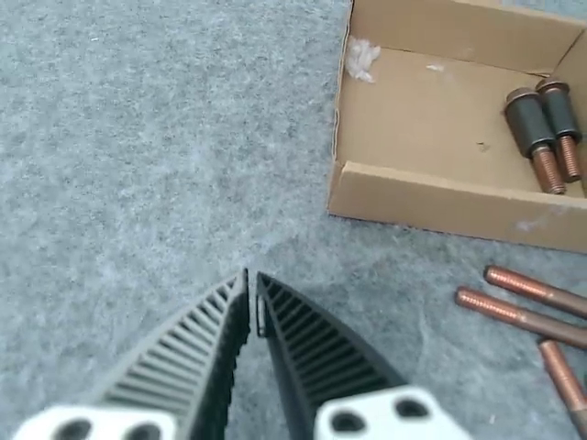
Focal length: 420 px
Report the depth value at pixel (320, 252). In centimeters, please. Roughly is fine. 22 cm.
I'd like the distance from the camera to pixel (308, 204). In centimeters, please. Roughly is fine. 23 cm.
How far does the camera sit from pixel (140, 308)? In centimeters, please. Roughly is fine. 20 cm.
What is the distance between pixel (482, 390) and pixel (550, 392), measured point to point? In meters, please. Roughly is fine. 0.03 m.
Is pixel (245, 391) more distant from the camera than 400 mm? No.
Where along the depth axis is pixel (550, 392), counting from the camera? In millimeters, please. 194 mm.
